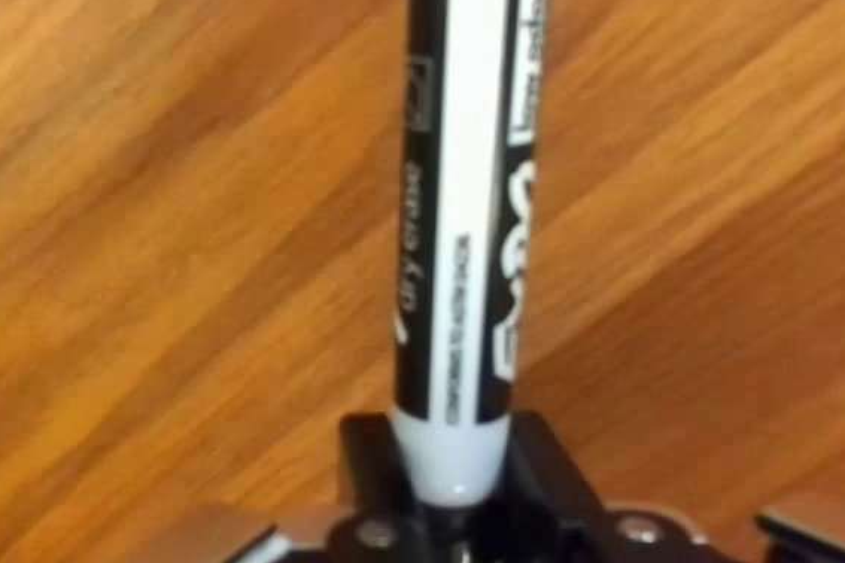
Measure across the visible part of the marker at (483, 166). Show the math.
Actual span ≈ 1.5 cm
Edges: (404, 163), (533, 168)
Span in pixels = √((533 - 404)² + (168 - 163)²) = 129 px
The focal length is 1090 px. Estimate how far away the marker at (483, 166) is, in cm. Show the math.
Distance from the camera = focal length · actual span / span in pixels = 1090 · 1.5 / 129 = 12.7 cm
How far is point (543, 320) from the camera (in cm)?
20.8
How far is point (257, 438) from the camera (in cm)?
22.3
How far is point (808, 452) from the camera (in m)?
0.215
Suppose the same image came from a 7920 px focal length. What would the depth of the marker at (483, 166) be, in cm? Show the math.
Distance from the camera = focal length · actual span / span in pixels = 7920 · 1.5 / 129 = 92.1 cm
